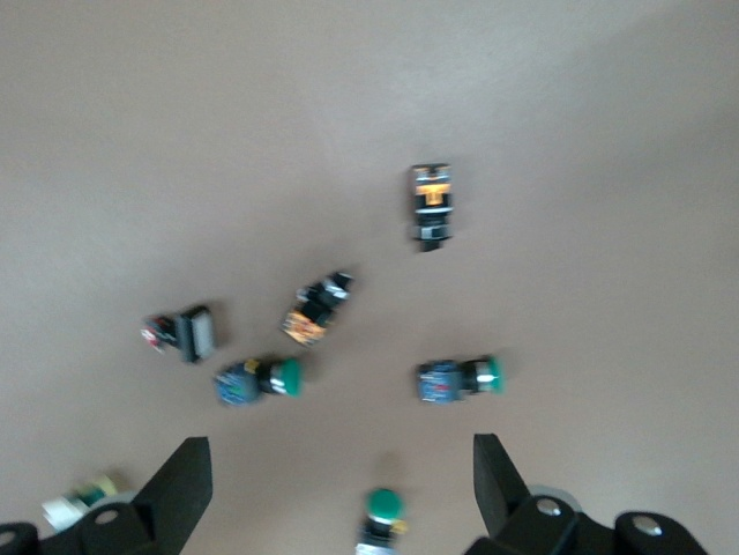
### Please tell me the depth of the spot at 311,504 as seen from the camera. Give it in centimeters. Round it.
51 centimeters

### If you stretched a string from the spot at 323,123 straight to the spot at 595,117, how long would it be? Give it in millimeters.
241 millimeters

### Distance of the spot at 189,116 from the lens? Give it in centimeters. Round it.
40 centimeters

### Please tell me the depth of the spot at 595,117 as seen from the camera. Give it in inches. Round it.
15 inches

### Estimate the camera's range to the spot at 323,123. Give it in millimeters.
397 millimeters

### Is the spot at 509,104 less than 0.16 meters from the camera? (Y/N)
N

